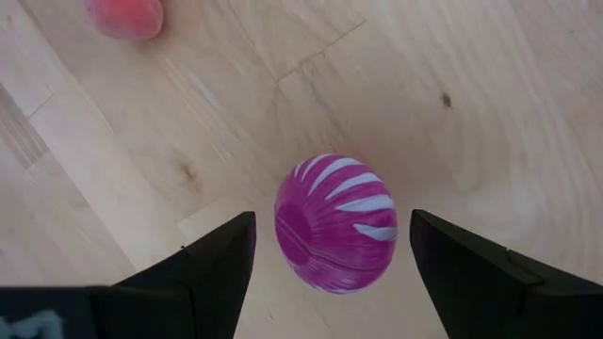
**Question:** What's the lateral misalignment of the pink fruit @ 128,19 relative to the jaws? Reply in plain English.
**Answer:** Looks like 8.3 cm left.

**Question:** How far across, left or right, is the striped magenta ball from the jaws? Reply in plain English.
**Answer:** I'd say 0.1 cm right.

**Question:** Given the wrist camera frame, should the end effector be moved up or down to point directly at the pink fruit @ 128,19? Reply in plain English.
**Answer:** Up, in the camera frame.

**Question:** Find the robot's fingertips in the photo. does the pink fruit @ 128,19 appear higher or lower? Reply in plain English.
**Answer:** In the photo, the pink fruit @ 128,19 appears higher than the robot's fingertips.

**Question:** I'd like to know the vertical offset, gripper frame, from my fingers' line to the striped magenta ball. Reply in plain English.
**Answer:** Shift 0.4 cm up to line up.

